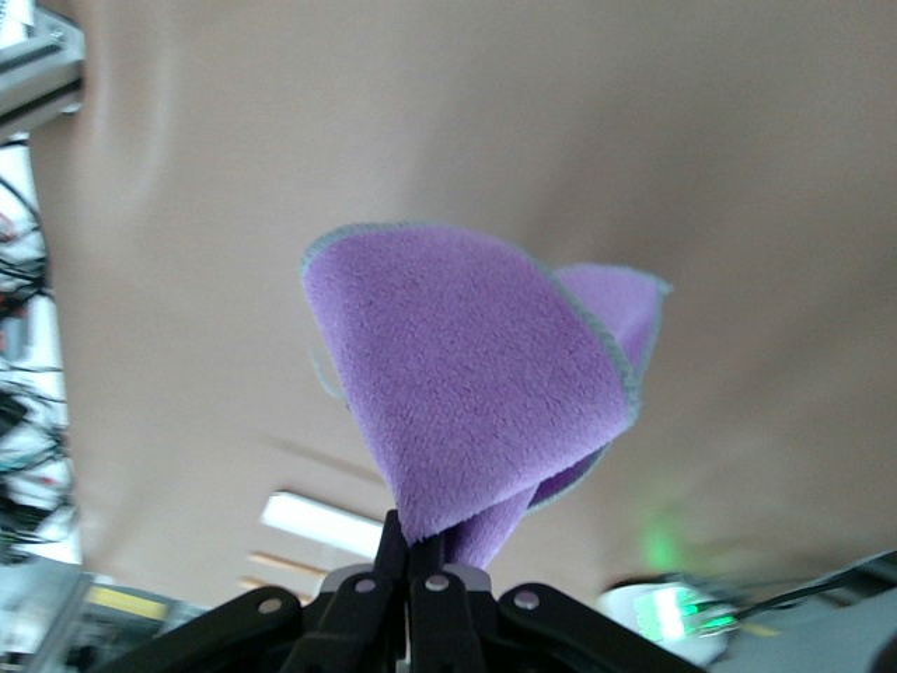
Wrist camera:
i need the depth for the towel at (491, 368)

0.149 m.

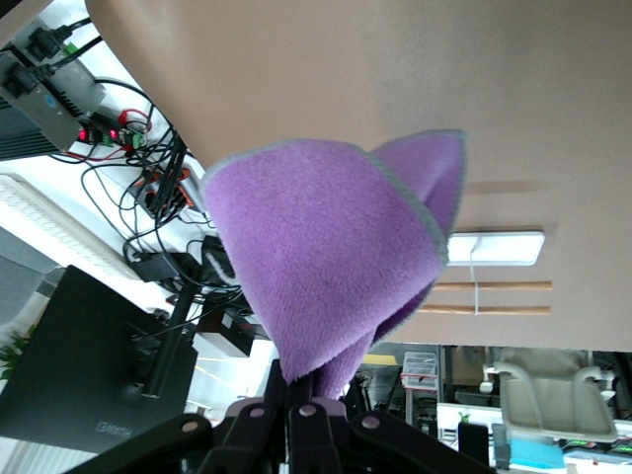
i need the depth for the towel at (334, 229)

0.152 m.

